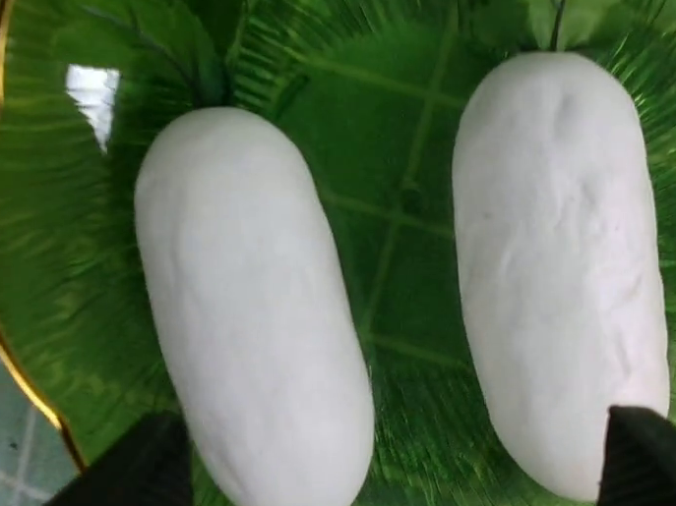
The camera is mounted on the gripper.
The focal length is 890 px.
the spot at pixel (494, 256) depth estimate - 23.8 centimeters.
distance camera to the spot at pixel (146, 464) - 10.0 centimeters.
point-to-point distance the spot at pixel (350, 3)–the spot at pixel (375, 132) - 4.0 centimeters.
spatial distance the spot at pixel (557, 424) to the spot at pixel (231, 458) - 8.9 centimeters.
estimated 3D distance, the spot at pixel (146, 464) to the spot at pixel (494, 256) - 15.3 centimeters.
which nearer the spot at pixel (557, 424) or the spot at pixel (375, 132) - The spot at pixel (557, 424).
